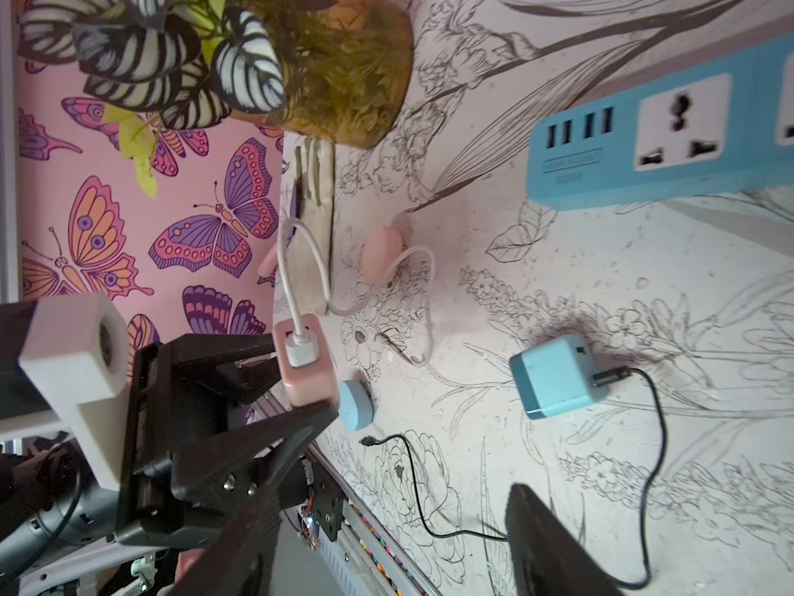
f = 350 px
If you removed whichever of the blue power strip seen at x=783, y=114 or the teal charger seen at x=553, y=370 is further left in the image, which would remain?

The blue power strip.

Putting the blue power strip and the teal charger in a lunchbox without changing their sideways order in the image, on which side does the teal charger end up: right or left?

Left.

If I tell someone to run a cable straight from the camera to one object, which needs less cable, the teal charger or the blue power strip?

The blue power strip.

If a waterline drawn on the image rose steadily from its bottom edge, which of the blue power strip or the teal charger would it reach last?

The blue power strip.

